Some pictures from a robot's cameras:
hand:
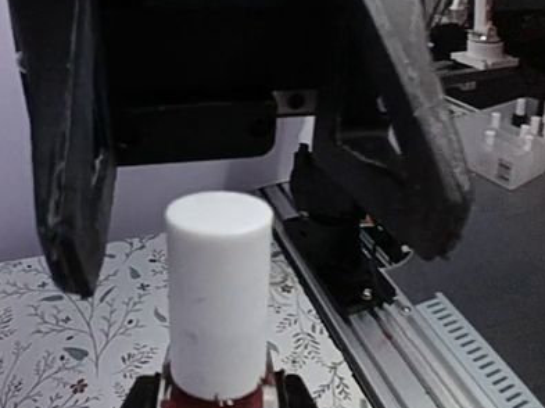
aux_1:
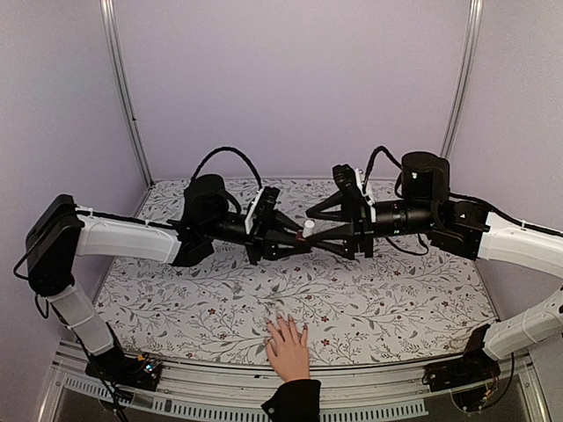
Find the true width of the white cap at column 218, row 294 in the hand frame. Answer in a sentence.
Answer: To grasp the white cap at column 218, row 294 in the hand frame, the gripper must open about 1.4cm.
